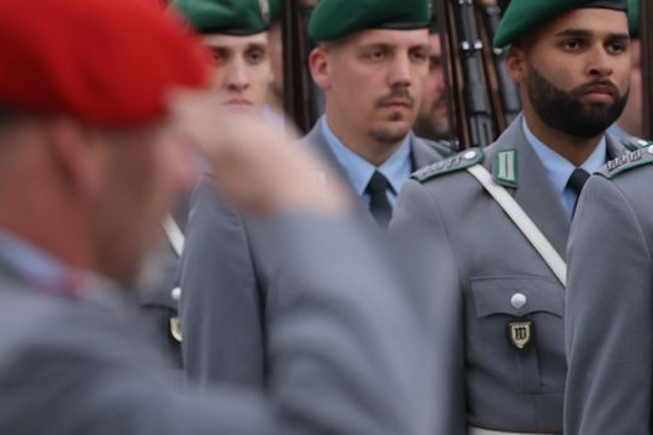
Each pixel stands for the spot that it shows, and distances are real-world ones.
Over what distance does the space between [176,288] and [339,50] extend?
28.9 inches

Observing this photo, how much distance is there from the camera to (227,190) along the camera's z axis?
178 inches

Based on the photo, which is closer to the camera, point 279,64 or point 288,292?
point 288,292

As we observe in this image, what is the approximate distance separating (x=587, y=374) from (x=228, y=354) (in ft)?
4.21

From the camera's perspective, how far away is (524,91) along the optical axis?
11.8 meters

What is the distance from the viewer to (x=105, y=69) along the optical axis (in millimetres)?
4456

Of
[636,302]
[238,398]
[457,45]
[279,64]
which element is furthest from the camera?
[279,64]

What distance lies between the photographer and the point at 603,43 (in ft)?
38.2

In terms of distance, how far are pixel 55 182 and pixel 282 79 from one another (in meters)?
11.6

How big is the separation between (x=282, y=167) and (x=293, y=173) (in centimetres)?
1

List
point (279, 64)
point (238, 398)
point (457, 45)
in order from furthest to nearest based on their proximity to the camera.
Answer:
1. point (279, 64)
2. point (457, 45)
3. point (238, 398)

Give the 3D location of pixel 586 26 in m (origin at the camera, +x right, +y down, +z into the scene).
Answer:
(0.59, -0.43, 11.64)

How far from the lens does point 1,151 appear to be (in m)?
4.53

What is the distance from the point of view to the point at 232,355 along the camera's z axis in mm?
11139

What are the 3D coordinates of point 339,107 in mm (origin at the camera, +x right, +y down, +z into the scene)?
(32, -268, 12512)

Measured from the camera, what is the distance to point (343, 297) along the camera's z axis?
4273 millimetres

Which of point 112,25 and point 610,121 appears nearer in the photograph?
point 112,25

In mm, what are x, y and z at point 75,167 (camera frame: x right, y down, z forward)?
(-219, -44, 4478)

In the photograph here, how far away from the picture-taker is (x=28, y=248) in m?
4.52

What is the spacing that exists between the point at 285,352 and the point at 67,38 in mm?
391

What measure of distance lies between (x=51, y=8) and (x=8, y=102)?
3.6 inches

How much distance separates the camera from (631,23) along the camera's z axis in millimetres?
14715
